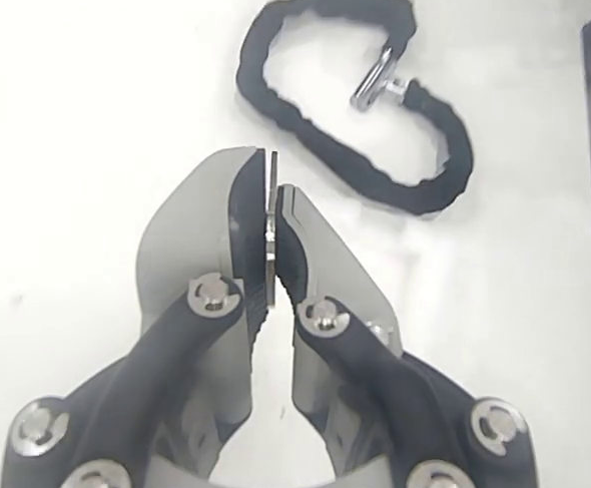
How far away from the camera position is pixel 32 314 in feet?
1.090

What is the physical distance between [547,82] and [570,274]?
16.3 cm

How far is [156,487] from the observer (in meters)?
0.066

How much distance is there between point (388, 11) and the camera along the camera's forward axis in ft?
1.280

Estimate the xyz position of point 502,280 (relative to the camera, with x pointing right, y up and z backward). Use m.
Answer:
(0.150, -0.026, -0.358)

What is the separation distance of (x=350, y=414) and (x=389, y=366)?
0.011 meters

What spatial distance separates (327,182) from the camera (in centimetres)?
36.9

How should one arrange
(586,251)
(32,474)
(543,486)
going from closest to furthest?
(32,474) < (543,486) < (586,251)

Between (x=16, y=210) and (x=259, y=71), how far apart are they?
0.213 metres

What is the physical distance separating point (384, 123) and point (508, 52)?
0.134 meters

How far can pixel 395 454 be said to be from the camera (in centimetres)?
7.1

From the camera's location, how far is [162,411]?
76mm

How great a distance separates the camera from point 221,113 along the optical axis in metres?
0.378

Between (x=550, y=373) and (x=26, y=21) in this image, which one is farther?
(x=26, y=21)

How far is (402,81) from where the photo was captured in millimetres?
390

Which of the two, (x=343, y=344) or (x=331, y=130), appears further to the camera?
(x=331, y=130)

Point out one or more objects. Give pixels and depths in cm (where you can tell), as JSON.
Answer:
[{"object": "thin flat metal key", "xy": [268, 235], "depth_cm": 12.2}, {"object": "chain lock", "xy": [348, 98]}]

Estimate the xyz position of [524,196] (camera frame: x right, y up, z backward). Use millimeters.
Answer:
(177, 36, -373)
